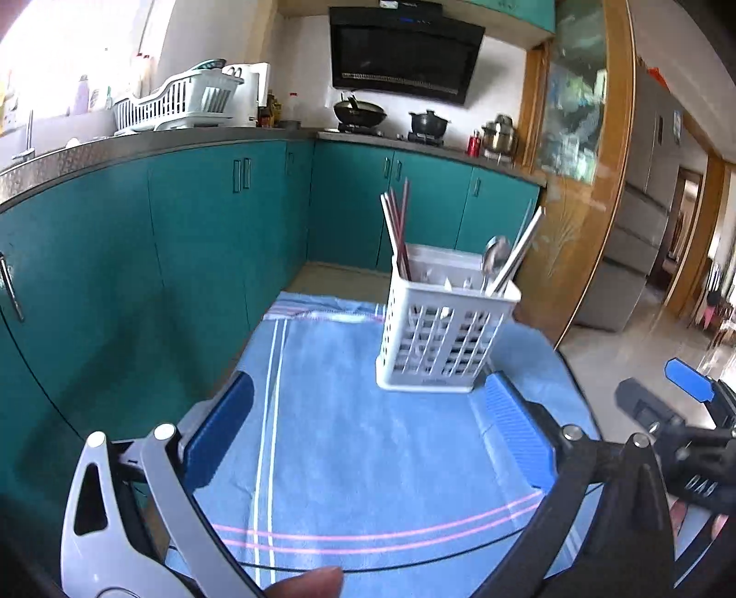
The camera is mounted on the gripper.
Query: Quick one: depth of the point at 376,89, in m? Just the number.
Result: 1.50
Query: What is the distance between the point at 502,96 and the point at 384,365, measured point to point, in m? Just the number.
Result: 2.02
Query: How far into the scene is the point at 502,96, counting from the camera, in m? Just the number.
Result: 1.43
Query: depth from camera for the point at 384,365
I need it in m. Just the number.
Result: 0.34
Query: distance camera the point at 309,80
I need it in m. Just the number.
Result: 1.49
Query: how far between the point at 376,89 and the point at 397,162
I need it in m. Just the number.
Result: 0.69
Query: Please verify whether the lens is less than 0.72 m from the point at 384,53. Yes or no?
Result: No
